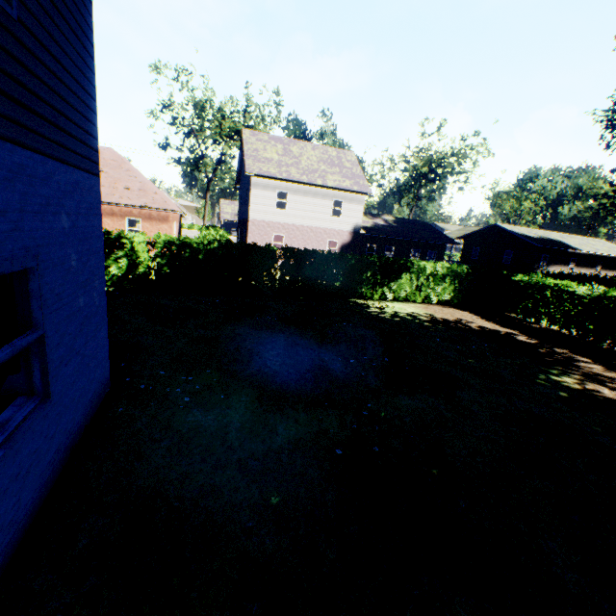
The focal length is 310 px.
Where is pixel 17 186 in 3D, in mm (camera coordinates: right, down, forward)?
(-2495, -1047, 2648)

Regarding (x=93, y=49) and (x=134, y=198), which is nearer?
(x=93, y=49)

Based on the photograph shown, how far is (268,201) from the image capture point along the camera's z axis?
25.4 m

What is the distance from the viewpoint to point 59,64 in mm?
3293

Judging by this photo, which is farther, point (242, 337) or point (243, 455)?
point (242, 337)

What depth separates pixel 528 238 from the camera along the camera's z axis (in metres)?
35.6

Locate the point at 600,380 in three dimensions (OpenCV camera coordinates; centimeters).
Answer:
(811, 202, 855)

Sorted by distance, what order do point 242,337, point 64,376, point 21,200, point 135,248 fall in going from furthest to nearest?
point 135,248
point 242,337
point 64,376
point 21,200

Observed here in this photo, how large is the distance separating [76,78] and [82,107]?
30 centimetres

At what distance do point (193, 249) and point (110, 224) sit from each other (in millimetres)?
14054

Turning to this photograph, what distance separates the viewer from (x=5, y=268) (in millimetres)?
2494

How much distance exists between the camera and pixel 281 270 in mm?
15398

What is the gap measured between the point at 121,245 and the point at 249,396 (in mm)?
9411

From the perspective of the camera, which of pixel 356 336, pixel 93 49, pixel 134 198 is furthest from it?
pixel 134 198

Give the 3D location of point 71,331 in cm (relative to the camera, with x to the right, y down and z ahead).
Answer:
(-294, 29, 383)

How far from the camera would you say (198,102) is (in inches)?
1241

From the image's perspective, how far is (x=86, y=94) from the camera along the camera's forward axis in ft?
13.2

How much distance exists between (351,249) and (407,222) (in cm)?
919

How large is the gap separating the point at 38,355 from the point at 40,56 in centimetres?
290

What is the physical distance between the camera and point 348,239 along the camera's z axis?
2838 centimetres

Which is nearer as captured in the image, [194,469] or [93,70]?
[194,469]

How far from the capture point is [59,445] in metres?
3.59

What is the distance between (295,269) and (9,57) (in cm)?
1182
